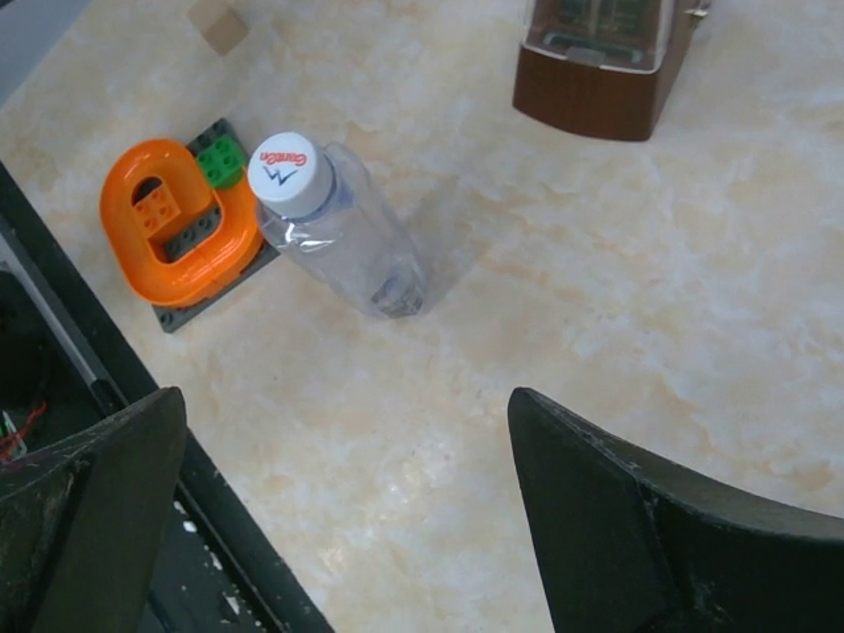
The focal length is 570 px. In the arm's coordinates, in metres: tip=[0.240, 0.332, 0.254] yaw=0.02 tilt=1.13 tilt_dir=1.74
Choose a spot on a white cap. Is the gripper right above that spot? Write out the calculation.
White cap: at (289, 168)
Where the gripper would land: (462, 435)
Offset right in the image: about -0.041 m
Offset up in the image: about 0.098 m
Image right, in the arm's axes = (cos(yaw), sin(yaw)) = (cos(0.02), sin(0.02)) = (1.000, 0.020)
Image up, in the arm's axes = (-sin(yaw), cos(yaw)) = (-0.020, 1.000)
Move = offset right * image right + offset up * image up = -0.041 * (1.000, 0.020) + 0.098 * (-0.020, 1.000) = (-0.043, 0.097) m
New position = tip + move = (0.240, 0.332) + (-0.043, 0.097) = (0.197, 0.429) m
Distance to move = sqrt((-0.043)^2 + 0.097^2) = 0.106 m
Lined up (within 0.02 m)? 0.106 >= 0.02, so no
